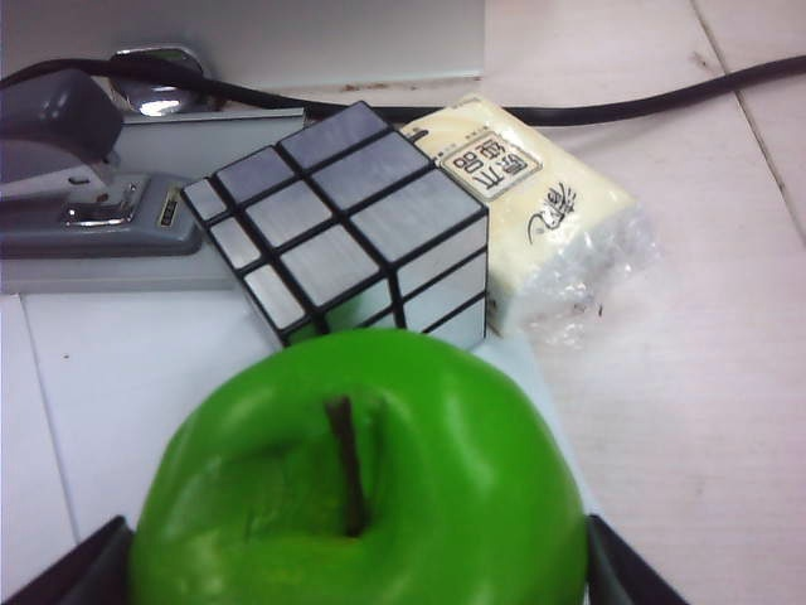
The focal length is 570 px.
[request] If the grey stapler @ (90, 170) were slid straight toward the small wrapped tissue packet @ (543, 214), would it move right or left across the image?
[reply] Right.
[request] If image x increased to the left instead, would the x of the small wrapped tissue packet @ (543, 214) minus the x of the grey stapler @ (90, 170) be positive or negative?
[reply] Negative.
